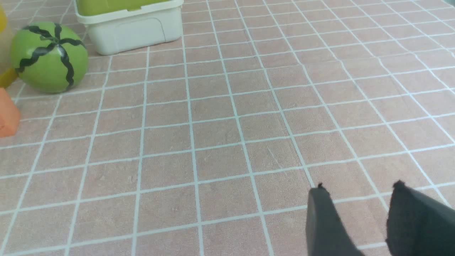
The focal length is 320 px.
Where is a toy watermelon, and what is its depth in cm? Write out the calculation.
Position in the image: (49, 57)
Edges: (18, 74), (80, 38)
Size in the image = √((80 - 18)² + (74 - 38)²) = 72 px
True size ≈ 7.4 cm
Depth = focal length · true size / size in the image = 320 · 7.4 / 72 = 32.9 cm
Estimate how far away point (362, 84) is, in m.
0.35
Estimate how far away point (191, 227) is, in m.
0.24
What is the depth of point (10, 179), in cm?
28.4
